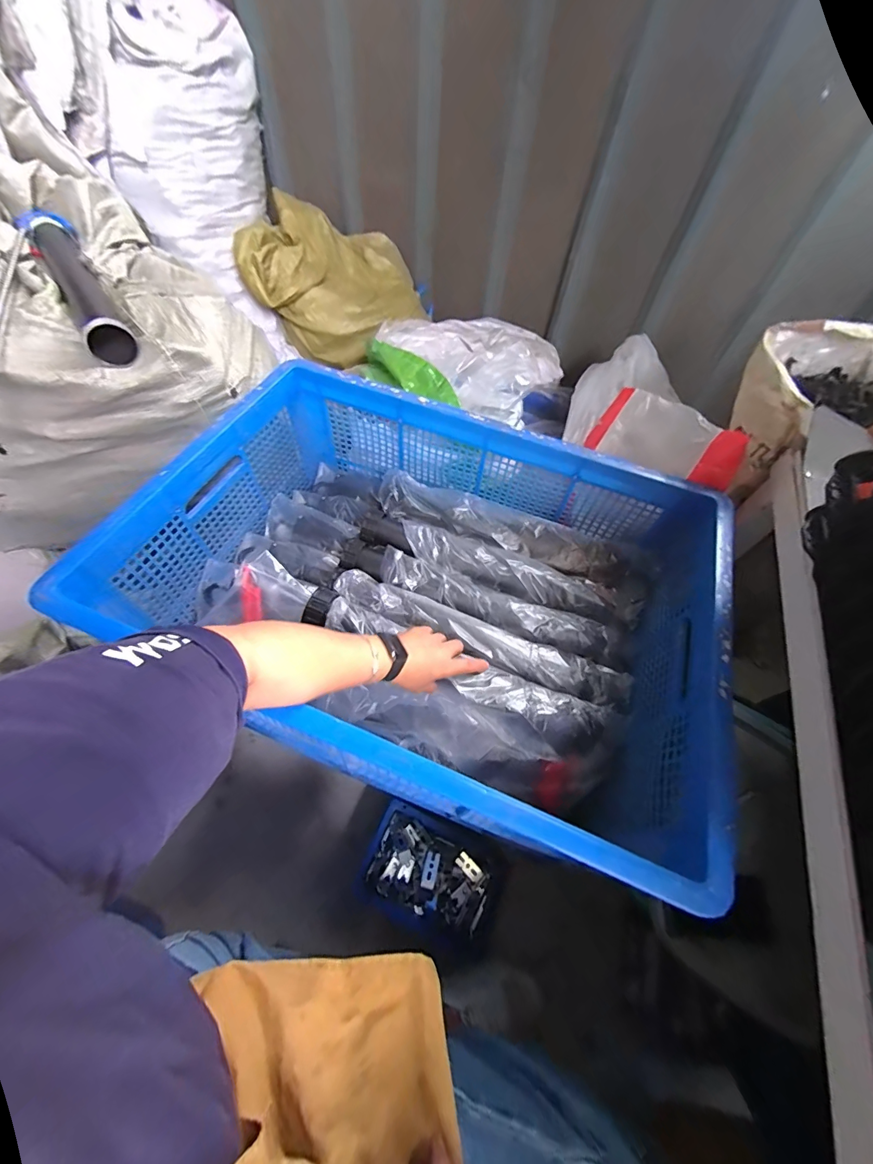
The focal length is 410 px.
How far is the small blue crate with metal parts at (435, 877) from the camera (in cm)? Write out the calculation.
Edges: (370, 850), (497, 905)
Physical span ≈ 24.6 cm
Span in the image = sqrt((497 - 370)^2 + (905 - 850)^2) = 138 px
Distance = focal length * physical span / span in the image = 410 * 24.6 / 138 = 73.1 cm
